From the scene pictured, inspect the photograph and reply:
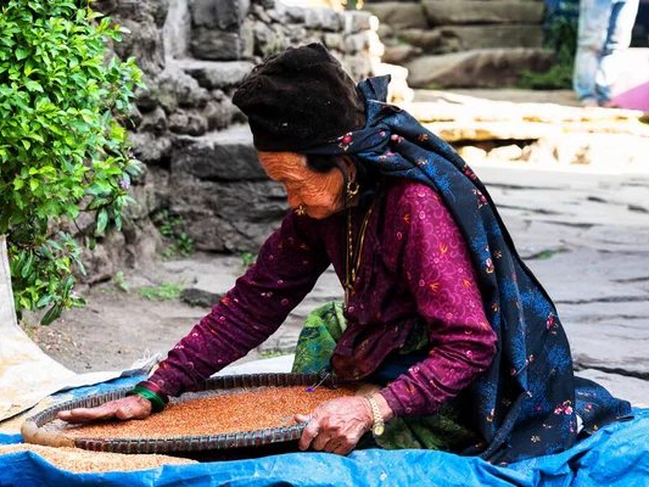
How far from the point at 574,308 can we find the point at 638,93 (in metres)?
8.36

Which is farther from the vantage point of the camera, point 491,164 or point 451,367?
point 491,164

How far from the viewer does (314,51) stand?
2.37 meters

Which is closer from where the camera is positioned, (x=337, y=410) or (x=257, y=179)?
(x=337, y=410)

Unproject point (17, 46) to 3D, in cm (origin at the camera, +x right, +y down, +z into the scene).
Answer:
(-100, -64, 339)

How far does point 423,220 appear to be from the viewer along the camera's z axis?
2364 millimetres

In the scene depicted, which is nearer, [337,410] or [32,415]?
[337,410]

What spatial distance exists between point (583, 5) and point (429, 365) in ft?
35.2

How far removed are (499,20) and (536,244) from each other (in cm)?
1058

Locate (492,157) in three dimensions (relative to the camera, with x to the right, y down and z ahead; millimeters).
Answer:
(1759, -899, 10983)

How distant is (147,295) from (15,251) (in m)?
1.48

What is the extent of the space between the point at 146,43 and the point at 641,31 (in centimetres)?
1265

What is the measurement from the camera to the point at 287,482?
2185 mm

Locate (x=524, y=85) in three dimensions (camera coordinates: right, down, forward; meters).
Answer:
(2.92, -2.30, 15.33)

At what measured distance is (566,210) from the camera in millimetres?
7894

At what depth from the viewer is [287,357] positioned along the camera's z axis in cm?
372

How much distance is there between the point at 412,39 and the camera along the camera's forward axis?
1617cm

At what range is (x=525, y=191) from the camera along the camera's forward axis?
342 inches

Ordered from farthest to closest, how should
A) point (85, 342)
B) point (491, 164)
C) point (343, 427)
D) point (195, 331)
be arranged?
point (491, 164)
point (85, 342)
point (195, 331)
point (343, 427)

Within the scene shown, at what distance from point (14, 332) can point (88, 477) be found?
136 centimetres

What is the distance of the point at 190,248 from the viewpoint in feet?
19.5

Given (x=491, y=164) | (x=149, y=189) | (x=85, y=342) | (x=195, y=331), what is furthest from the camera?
(x=491, y=164)

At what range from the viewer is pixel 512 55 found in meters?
15.6
